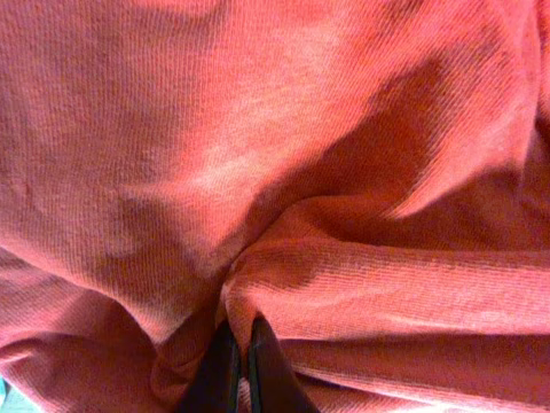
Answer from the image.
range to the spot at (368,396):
10 centimeters
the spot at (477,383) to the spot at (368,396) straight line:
3 centimeters
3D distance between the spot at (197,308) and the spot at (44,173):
5 centimeters
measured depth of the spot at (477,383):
10 centimeters
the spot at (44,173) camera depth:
7 centimeters
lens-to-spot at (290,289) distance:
9 centimeters
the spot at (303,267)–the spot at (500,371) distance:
6 centimeters
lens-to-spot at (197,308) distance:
9 centimeters
